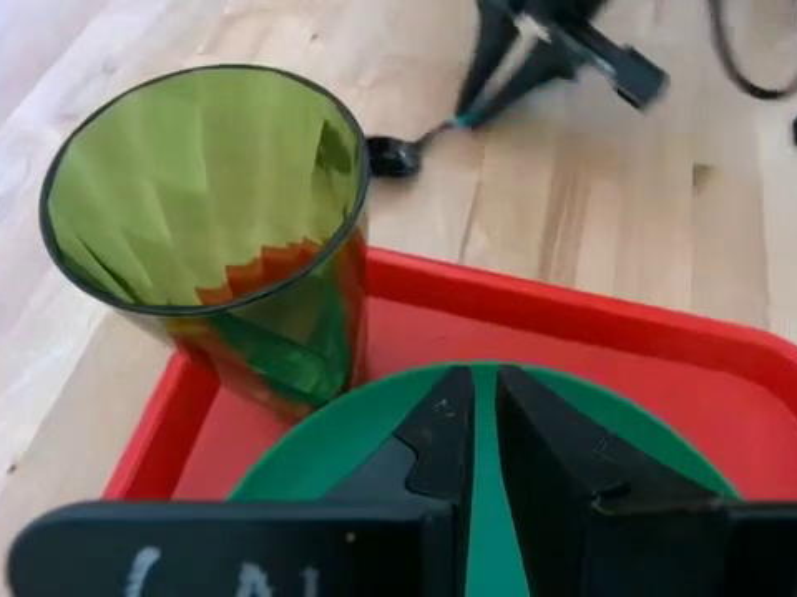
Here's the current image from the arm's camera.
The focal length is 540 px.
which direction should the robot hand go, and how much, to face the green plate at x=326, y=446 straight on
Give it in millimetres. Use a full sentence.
Move 60 mm to the left and 88 mm down to align with the green plate at x=326, y=446.
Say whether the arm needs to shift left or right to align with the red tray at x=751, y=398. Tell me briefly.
Confirmed: right.
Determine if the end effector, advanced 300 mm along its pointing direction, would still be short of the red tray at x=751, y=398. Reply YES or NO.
NO.
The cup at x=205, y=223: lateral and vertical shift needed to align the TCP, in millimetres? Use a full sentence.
The offset is 96 mm to the left and 16 mm up.
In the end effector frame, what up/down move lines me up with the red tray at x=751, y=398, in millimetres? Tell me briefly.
Roughly 88 mm down.
